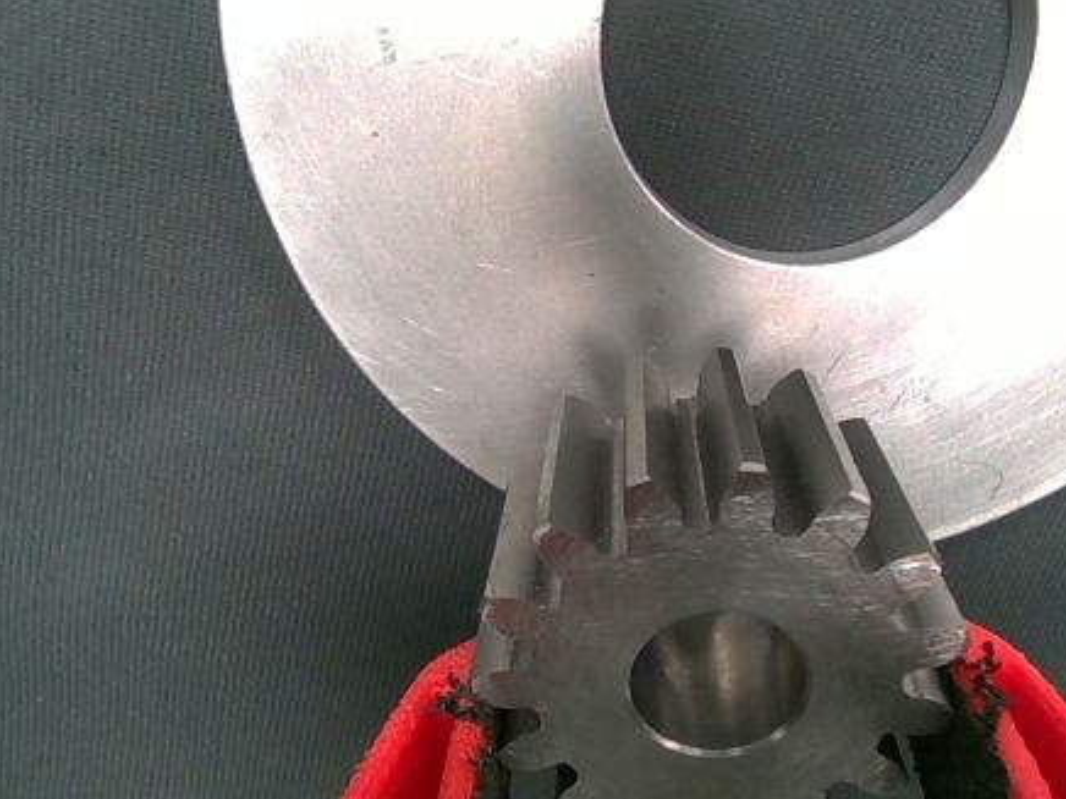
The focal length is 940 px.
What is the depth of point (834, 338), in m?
0.12
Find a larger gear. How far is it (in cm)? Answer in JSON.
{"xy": [666, 524], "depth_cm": 7.4}
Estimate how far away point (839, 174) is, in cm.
11.8
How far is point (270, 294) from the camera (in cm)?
12.3
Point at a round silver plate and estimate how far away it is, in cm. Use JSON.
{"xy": [475, 235], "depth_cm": 11.4}
